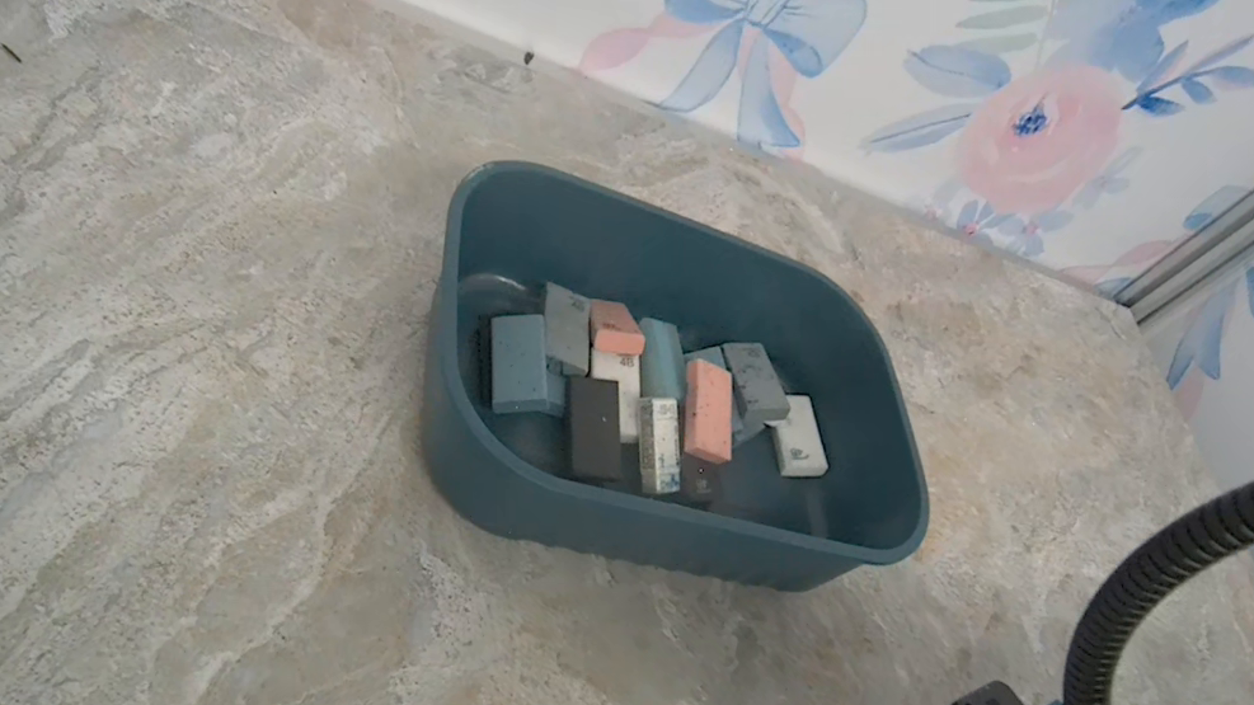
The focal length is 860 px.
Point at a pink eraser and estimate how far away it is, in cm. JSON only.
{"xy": [712, 386], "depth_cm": 42.2}
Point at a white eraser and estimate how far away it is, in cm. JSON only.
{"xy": [795, 435], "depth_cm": 46.8}
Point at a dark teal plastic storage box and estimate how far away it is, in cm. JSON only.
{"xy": [541, 228], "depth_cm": 41.5}
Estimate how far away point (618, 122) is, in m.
0.560
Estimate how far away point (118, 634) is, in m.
0.284
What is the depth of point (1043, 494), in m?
0.580
